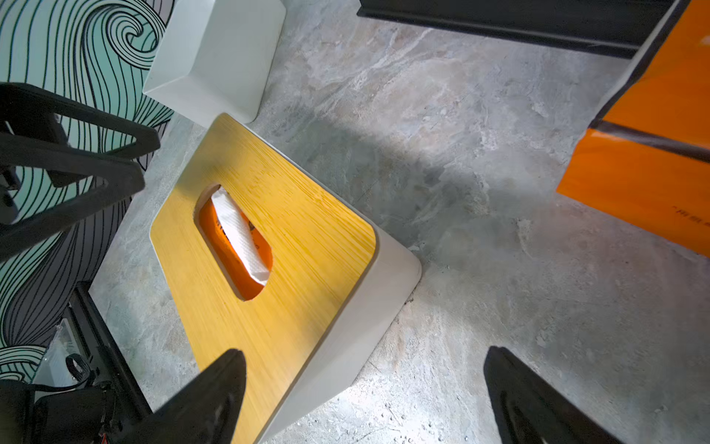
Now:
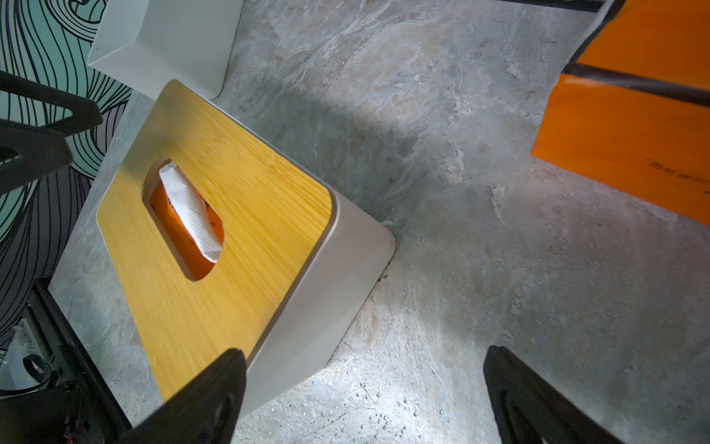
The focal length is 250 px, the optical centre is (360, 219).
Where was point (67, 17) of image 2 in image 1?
[123, 48]
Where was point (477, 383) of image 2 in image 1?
hidden
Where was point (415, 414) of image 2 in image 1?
[440, 439]
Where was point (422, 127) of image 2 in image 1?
[449, 159]
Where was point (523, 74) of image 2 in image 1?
[547, 113]
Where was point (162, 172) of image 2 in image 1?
[214, 198]
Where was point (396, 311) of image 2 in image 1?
[421, 335]
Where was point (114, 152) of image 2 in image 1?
[155, 167]
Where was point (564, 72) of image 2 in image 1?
[590, 127]
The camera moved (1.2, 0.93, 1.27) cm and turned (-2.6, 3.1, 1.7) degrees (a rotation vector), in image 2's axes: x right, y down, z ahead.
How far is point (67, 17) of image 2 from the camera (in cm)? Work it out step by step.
Match in image 1: (123, 48)
Lens distortion: small, but non-square pixels can throw off triangulation
Estimated depth: about 45.7 cm
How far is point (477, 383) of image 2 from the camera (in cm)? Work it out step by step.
Match in image 1: hidden, so can't triangulate
Estimated depth: about 15.0 cm
